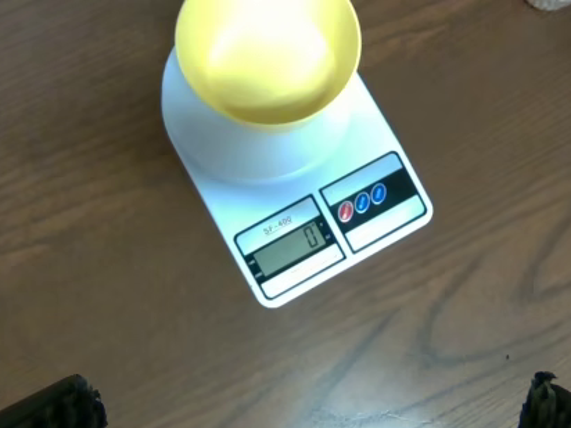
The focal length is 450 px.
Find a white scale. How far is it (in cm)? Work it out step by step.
Location: (309, 189)
Endpoints: (200, 192), (372, 100)
Apparent size = √((372 - 200)² + (192 - 100)²) = 195 px
Physical size ≈ 14.9 cm
Distance = focal length · physical size / apparent size = 450 · 14.9 / 195 = 34.4 cm
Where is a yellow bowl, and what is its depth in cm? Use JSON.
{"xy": [266, 50], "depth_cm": 32.6}
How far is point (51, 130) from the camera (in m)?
0.358
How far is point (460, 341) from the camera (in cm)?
35.0
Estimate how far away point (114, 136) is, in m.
0.360
